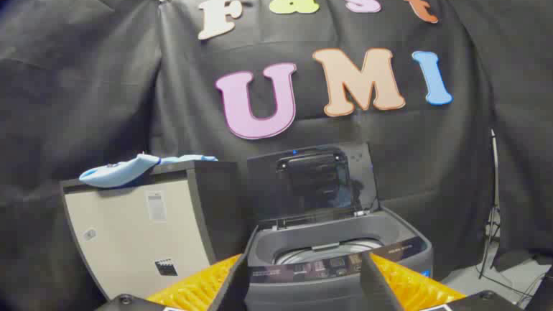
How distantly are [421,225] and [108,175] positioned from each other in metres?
1.00

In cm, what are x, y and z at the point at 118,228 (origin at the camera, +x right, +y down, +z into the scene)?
(-32.2, 15.6, 36.8)

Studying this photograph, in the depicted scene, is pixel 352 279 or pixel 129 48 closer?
pixel 352 279

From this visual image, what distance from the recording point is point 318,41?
2.740 ft

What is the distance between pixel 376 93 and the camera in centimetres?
79.4

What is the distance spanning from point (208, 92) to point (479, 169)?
3.975 ft

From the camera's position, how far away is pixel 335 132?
2.658 ft

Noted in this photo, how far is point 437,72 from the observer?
77.7 centimetres

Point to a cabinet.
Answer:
(146, 234)

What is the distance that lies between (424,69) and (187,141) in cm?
102.1

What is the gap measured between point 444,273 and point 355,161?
2.713ft

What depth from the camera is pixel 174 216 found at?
0.36 m

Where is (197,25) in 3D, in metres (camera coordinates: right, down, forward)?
(-0.396, -0.696, 0.901)

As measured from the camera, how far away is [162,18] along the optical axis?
89.8 centimetres

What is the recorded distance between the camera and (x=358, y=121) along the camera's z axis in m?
0.80

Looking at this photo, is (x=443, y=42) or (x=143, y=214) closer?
(x=143, y=214)

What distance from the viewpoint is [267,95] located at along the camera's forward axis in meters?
0.84

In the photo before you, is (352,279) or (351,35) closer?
(352,279)

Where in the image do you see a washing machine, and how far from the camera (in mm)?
[338,299], 331 mm
